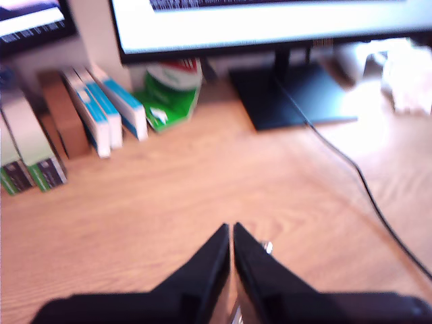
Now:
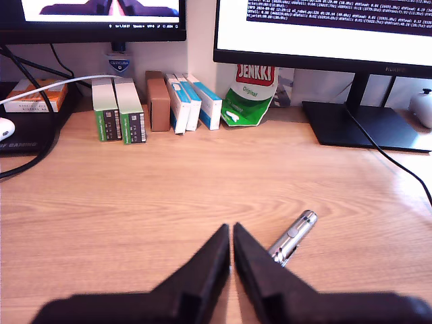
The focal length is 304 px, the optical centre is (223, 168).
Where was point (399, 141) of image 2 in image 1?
[329, 109]
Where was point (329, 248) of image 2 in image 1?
hidden
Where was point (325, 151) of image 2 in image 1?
[262, 142]
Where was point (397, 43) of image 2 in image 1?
[323, 16]
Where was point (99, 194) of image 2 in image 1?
[36, 283]
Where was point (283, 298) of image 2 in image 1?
on the gripper
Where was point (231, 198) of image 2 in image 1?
[184, 241]
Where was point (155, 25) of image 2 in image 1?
[34, 31]
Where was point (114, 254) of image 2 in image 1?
out of view
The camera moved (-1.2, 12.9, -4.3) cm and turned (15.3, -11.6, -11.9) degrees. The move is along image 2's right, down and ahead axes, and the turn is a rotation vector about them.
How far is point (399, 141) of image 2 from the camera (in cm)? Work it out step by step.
Same point in image 1: (329, 109)
Lens distortion: small
Without the rotation = (329, 109) rotated by (-15.3, 11.6, 11.9) degrees = (406, 221)
Parallax in y = 221 - 141 = 80 px
Pixels from centre = 221 - 168 = 53 px
Depth = (focal length × move down - pixels from centre × move ahead) / parallax = (304 × 12.9 - 53 × (-4.3)) / 80 = (3921.6 - (-227.9)) / 80 = 4149.5 / 80 = 51.9 cm
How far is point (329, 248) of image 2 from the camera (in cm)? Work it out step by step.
Same point in image 1: hidden, so can't triangulate
Depth ≈ 30.0 cm
